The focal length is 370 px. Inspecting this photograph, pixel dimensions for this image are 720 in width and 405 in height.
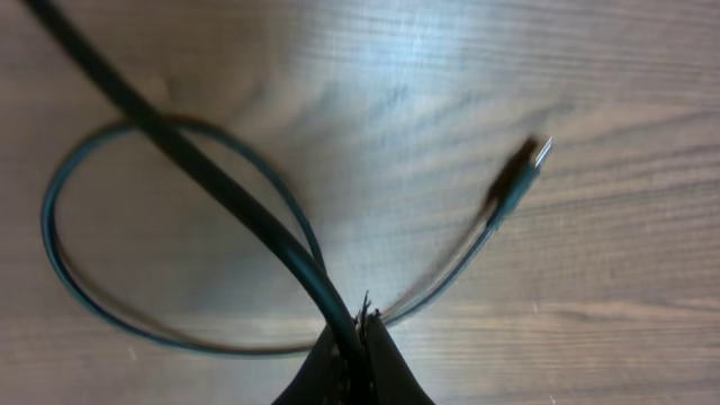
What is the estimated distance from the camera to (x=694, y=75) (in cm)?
18.1

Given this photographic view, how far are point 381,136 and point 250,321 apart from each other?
123 mm

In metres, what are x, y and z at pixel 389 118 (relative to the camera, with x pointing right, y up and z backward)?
(0.013, 0.039, -0.169)

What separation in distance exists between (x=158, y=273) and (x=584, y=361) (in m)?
0.28

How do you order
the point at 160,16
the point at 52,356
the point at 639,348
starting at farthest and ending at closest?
the point at 639,348
the point at 52,356
the point at 160,16

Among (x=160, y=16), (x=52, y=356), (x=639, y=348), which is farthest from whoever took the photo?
(x=639, y=348)

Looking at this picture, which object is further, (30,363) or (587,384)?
(587,384)

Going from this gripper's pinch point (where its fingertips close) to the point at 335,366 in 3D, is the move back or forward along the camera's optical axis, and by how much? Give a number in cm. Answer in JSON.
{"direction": "back", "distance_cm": 2.9}

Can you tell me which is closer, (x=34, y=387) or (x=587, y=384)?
(x=34, y=387)

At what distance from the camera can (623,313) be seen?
0.24 m

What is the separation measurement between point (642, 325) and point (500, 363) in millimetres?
102

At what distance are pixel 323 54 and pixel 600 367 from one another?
0.28m

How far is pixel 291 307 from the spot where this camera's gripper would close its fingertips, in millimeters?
114

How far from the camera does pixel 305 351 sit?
0.702 feet

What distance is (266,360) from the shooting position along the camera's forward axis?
21.2 centimetres

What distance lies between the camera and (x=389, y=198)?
184 millimetres

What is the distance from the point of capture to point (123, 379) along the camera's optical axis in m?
0.20

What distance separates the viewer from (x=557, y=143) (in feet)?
0.61

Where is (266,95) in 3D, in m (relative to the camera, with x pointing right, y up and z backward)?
(-0.041, 0.047, -0.158)

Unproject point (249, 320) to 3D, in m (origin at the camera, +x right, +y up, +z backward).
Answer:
(-0.062, -0.064, -0.200)

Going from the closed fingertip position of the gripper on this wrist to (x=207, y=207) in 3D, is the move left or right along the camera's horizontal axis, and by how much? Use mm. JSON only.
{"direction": "left", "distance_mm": 72}

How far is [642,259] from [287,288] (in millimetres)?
214

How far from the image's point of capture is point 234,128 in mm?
161

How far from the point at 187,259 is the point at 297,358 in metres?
0.09

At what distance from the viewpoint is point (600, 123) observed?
184 millimetres

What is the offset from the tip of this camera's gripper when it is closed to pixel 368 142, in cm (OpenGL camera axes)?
(0.4, 6.2, -7.7)
